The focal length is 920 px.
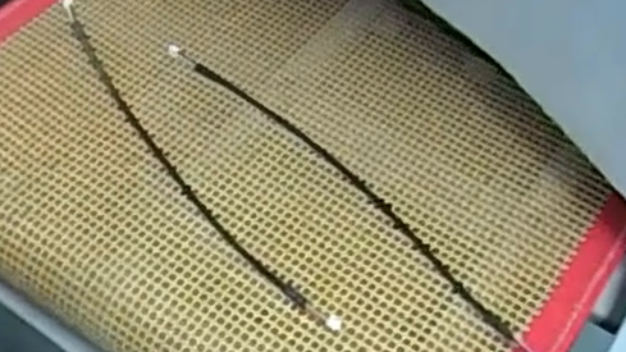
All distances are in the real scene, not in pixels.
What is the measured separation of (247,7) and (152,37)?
67 millimetres

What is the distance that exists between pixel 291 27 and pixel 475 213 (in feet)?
0.560

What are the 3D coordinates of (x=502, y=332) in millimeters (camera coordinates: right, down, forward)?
(91, 75, 447)

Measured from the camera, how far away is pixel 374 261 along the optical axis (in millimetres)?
478

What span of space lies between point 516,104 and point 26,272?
0.293m

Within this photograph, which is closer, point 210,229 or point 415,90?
point 210,229

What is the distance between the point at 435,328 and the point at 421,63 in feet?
0.585

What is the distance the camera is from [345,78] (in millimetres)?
553

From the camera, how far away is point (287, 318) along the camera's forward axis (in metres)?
0.453

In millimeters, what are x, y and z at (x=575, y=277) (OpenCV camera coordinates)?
(133, 51, 471)

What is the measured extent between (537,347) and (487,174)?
0.362ft

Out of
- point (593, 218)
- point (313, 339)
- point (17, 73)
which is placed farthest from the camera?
point (17, 73)

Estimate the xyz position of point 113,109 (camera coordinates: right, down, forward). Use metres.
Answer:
(-0.116, -0.039, 0.529)

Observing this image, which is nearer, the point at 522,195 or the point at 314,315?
the point at 314,315

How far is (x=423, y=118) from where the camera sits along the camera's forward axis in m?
0.538

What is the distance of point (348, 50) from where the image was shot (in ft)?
1.853

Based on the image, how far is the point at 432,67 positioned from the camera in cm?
55.6

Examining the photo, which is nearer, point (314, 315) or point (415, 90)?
point (314, 315)

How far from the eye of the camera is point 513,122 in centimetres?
53.5

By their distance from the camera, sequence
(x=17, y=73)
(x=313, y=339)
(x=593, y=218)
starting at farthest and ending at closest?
(x=17, y=73), (x=593, y=218), (x=313, y=339)

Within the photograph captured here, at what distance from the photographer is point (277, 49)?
564 mm

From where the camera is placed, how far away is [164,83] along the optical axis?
1.796 ft

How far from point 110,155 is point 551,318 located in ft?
0.818
